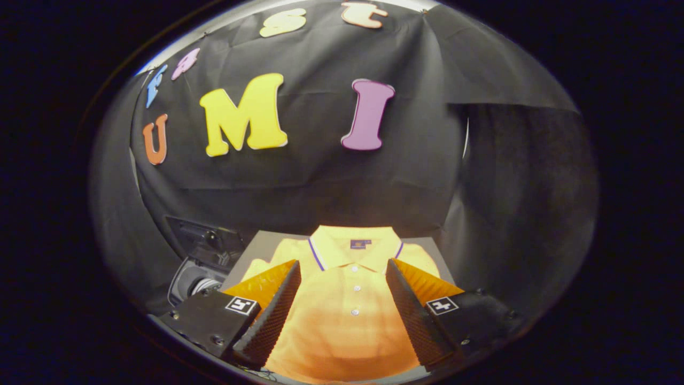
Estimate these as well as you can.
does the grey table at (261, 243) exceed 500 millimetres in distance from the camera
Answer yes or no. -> No
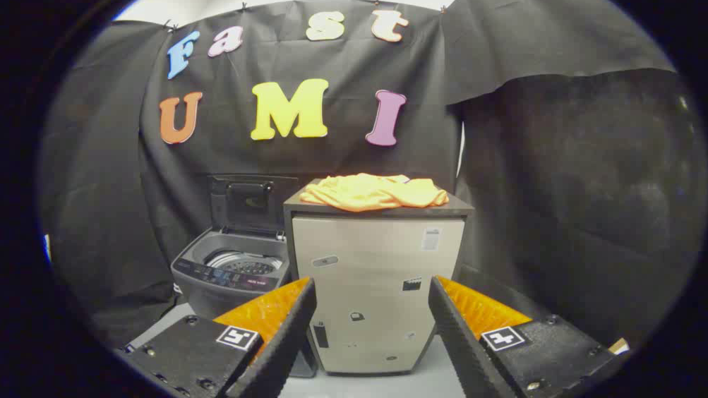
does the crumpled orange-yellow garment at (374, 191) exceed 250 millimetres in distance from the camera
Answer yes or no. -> Yes
